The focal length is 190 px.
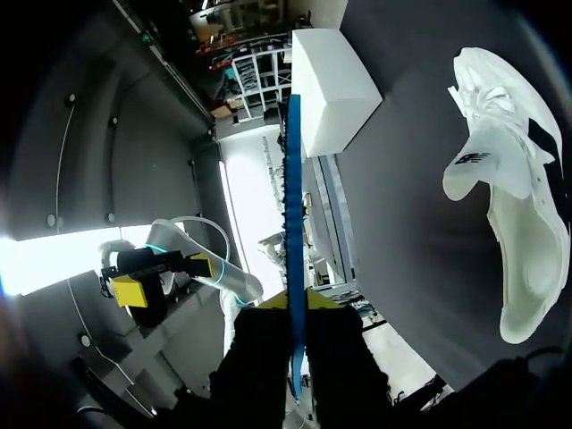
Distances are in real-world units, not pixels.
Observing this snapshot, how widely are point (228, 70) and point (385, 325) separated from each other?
488.2cm

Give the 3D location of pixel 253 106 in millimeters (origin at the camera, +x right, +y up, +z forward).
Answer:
(-1200, 2953, 4165)

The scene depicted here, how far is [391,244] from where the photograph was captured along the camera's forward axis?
1.593 ft

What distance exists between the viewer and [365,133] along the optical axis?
18.48 inches

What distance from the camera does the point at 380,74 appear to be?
0.968 feet

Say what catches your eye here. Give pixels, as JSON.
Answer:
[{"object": "white shoe", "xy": [509, 206]}]

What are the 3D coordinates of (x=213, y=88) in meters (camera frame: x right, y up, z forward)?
(-1.550, 2.356, 2.510)

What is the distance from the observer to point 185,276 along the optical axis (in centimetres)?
325.5

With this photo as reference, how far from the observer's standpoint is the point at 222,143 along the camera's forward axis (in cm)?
458.4

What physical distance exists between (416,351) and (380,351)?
10.791ft

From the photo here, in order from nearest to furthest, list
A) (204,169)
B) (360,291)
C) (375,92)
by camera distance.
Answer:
(375,92) → (360,291) → (204,169)

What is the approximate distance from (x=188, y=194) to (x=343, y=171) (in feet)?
14.692

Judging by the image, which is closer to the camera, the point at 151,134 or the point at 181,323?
the point at 181,323

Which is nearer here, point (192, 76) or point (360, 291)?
point (360, 291)

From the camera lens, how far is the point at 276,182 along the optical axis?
4073 mm

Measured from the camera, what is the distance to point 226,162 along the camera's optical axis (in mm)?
4625

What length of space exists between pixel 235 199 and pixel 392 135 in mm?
4733

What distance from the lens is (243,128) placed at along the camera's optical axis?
4.457m
